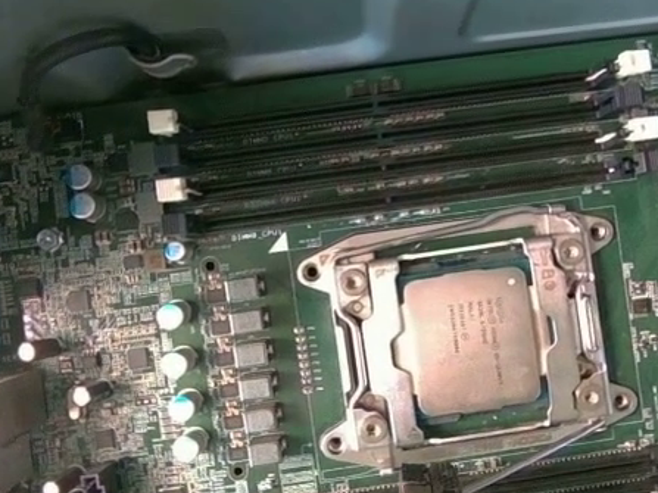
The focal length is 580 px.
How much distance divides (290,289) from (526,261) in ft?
0.247

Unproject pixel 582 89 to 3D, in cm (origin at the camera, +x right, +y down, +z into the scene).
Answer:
(8.2, -5.1, 18.0)

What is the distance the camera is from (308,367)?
18.8 cm

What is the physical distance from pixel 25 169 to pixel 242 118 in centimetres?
7.2

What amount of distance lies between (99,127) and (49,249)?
0.139ft

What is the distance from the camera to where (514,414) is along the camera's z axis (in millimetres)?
181

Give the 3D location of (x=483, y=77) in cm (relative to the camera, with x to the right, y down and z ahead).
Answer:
(5.1, -5.5, 18.6)

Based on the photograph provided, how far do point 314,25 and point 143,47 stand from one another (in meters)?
0.047

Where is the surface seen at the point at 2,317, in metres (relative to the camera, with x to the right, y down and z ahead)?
(-0.104, 0.023, 0.195)

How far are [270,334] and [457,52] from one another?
0.362ft

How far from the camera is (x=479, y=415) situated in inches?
7.18

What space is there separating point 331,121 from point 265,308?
0.208ft

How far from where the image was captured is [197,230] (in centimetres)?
18.3

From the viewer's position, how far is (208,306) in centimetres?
19.1

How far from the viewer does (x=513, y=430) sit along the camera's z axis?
0.179 m

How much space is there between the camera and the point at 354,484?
0.186 m

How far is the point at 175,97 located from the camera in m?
0.193

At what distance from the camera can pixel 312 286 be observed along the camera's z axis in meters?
0.187
